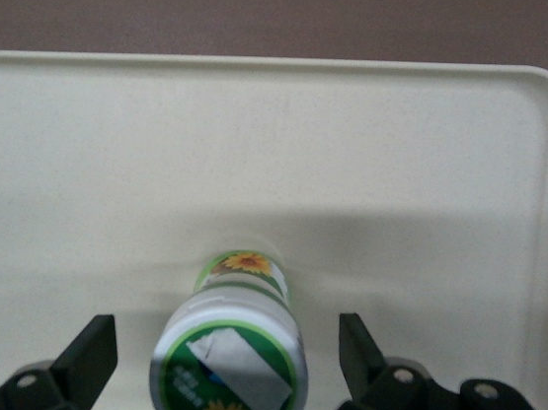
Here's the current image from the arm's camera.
Say how far the tool tip is from the green gum bottle located at (229, 349).
(a) 1.2 in
(b) 0.6 in
a
